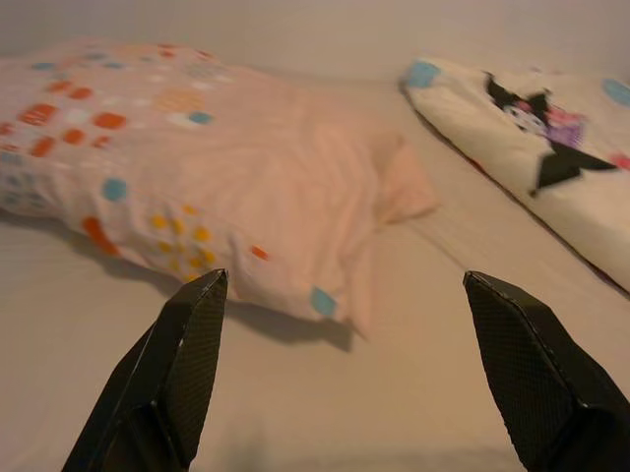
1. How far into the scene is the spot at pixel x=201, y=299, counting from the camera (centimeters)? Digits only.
9.0
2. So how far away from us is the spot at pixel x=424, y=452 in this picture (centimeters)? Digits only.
40.2
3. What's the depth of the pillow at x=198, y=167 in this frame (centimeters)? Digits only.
40.0
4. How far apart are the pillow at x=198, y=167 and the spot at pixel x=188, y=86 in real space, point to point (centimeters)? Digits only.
15.2
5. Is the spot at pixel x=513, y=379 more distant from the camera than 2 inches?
yes
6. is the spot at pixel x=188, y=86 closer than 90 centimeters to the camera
yes
